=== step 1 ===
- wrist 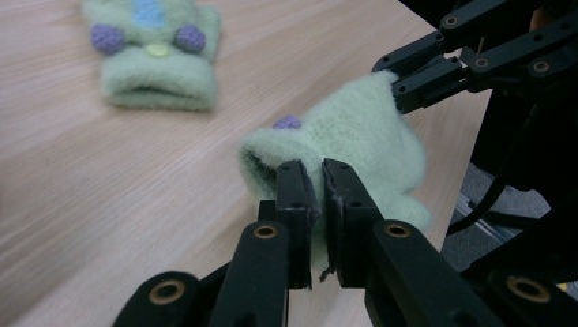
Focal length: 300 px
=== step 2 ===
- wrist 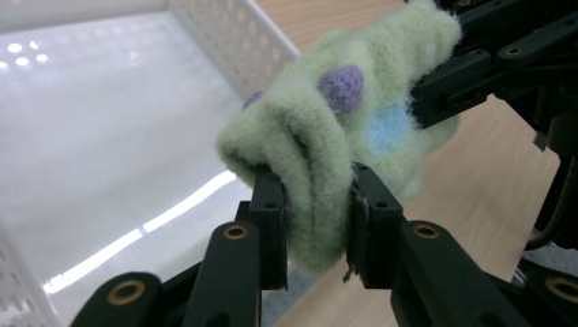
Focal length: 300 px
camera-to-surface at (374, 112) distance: 0.100 meters
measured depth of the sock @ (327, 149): 0.084 meters
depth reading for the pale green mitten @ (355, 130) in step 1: 0.121 meters
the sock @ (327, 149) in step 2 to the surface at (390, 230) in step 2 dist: 0.027 meters
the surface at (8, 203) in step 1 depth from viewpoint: 0.116 meters
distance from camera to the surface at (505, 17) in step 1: 0.156 meters
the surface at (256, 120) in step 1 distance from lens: 0.186 meters
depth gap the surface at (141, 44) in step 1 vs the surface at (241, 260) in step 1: 0.104 meters
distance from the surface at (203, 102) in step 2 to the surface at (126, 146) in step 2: 0.076 meters
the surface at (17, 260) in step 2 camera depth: 0.163 meters
